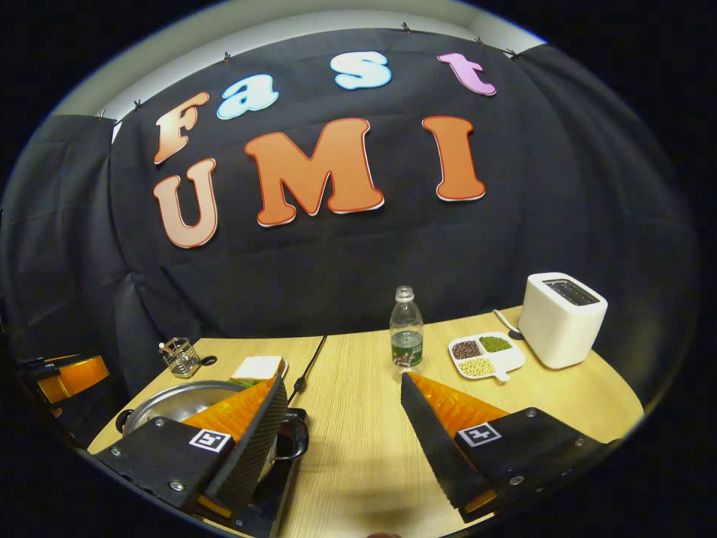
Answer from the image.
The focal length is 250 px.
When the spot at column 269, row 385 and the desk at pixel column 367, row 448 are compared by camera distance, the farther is the desk at pixel column 367, row 448.
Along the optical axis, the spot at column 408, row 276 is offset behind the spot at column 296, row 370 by 19 centimetres.
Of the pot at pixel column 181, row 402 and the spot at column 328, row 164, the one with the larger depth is the spot at column 328, row 164.
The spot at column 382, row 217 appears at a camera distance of 63 centimetres.
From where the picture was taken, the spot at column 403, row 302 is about 38 centimetres away.
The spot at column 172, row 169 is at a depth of 54 centimetres.
